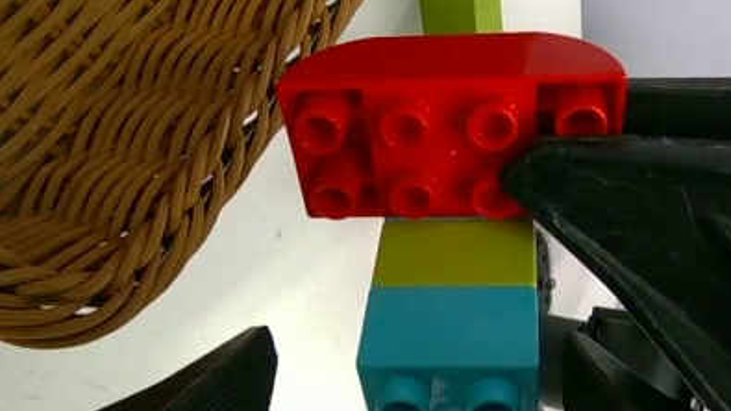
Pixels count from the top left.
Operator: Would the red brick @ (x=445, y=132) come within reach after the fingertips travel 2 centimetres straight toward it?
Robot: no
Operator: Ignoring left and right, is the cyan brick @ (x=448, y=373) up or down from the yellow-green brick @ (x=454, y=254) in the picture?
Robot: down
